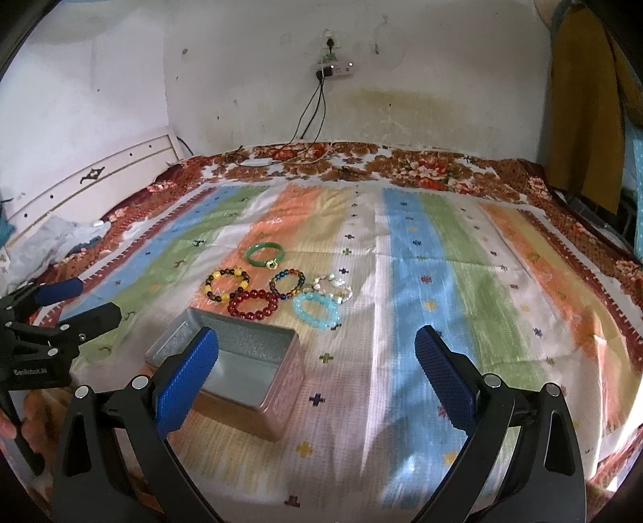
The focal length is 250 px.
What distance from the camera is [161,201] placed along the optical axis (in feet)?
2.624

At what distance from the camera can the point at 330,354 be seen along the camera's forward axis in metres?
0.282

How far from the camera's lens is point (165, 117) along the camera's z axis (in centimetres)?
107.1

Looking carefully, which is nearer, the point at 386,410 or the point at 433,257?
the point at 386,410

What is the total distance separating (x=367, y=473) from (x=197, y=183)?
3.540 ft

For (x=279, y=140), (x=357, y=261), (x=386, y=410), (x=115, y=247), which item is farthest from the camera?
(x=279, y=140)

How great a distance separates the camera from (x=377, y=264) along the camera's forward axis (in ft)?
1.407

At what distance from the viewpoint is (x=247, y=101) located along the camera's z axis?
40.15 inches

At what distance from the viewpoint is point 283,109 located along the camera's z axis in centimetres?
102.7

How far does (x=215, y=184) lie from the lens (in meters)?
0.911

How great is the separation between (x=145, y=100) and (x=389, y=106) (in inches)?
51.12

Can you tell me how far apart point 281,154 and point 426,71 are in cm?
80.7

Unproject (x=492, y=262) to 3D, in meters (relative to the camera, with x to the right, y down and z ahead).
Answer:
(0.357, -0.002, 0.426)

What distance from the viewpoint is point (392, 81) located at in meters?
0.859

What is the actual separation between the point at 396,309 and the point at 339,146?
3.063ft

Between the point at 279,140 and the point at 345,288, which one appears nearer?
the point at 345,288

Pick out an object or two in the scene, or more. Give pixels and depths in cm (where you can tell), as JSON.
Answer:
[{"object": "red bead bracelet", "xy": [253, 305]}, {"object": "green bangle", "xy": [264, 254]}, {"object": "bed", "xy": [462, 258], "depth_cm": 44.4}, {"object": "yellow-and-brown bead bracelet", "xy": [226, 285]}]

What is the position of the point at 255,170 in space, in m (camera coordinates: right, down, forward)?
(-0.282, -0.404, 0.993)
